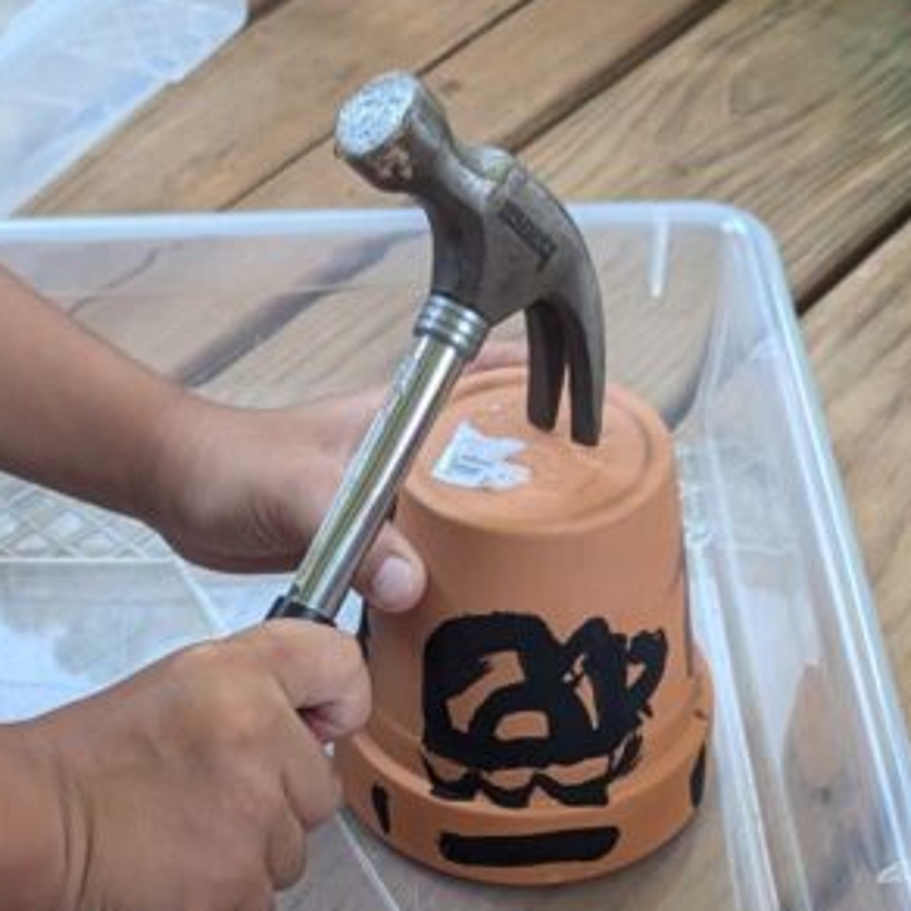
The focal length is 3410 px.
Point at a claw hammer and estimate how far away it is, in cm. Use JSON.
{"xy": [450, 326], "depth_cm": 71.0}
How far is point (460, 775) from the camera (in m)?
0.791
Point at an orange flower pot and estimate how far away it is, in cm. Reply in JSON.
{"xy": [538, 653], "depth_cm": 76.8}
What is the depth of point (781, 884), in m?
0.807
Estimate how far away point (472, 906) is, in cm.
80.6
